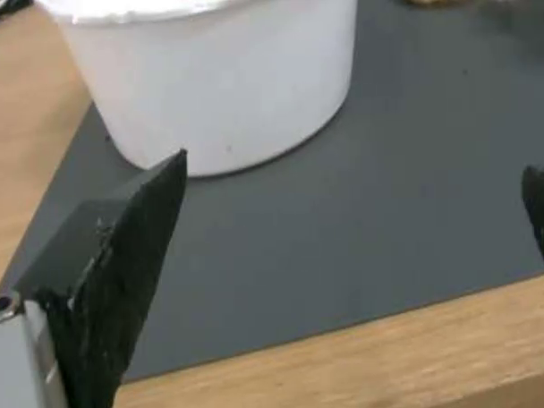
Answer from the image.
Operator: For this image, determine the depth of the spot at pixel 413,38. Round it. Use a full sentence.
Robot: The camera is separated from the spot at pixel 413,38 by 0.37 m.
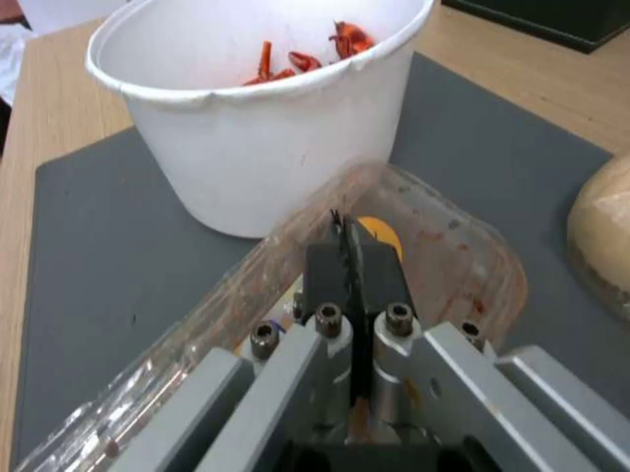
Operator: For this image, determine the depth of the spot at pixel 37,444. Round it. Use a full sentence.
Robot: The camera is separated from the spot at pixel 37,444 by 0.15 m.
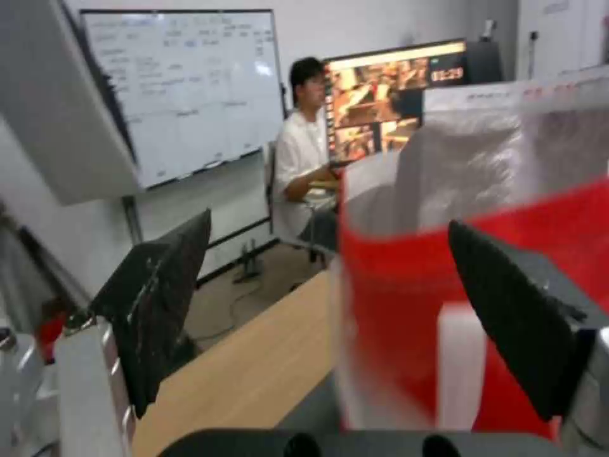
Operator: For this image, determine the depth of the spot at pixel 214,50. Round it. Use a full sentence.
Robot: The camera is separated from the spot at pixel 214,50 by 2.84 m.
